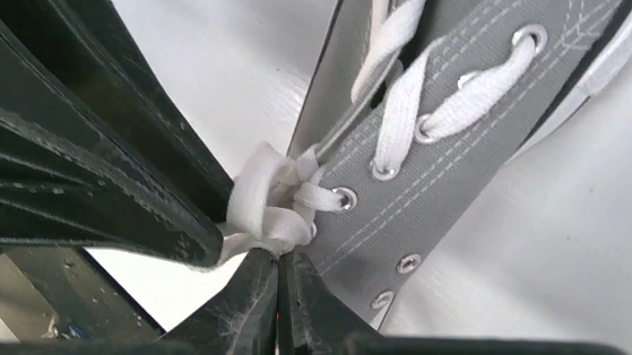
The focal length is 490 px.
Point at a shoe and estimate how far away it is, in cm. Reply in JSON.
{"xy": [492, 24], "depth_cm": 12.5}
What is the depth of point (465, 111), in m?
0.132
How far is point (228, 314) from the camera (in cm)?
9.3
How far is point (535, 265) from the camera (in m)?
0.178
